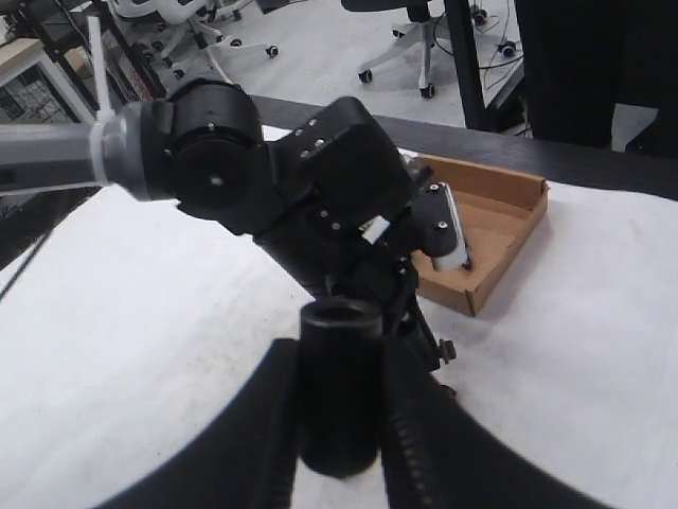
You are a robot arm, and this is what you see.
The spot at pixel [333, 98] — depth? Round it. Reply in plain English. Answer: The photo places the spot at pixel [333, 98] at a depth of 225 cm.
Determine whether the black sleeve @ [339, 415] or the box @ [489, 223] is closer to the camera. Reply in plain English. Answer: Measured from the camera, the closer of the black sleeve @ [339, 415] and the box @ [489, 223] is the black sleeve.
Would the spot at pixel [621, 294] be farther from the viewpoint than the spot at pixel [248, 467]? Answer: Yes
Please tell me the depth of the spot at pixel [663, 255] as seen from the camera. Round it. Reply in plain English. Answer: The estimated depth of the spot at pixel [663, 255] from the camera is 46 cm.
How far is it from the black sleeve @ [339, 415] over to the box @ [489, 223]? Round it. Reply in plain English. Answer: Going straight from the black sleeve @ [339, 415] to the box @ [489, 223] covers 47 cm.
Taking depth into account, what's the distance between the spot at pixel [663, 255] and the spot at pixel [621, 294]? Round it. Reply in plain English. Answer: The spot at pixel [663, 255] and the spot at pixel [621, 294] sit about 6 cm from each other.
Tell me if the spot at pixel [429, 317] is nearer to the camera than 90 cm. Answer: Yes
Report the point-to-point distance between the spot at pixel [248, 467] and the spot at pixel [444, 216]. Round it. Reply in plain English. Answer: In the real scene, the spot at pixel [248, 467] and the spot at pixel [444, 216] are separated by 27 cm, point to point.
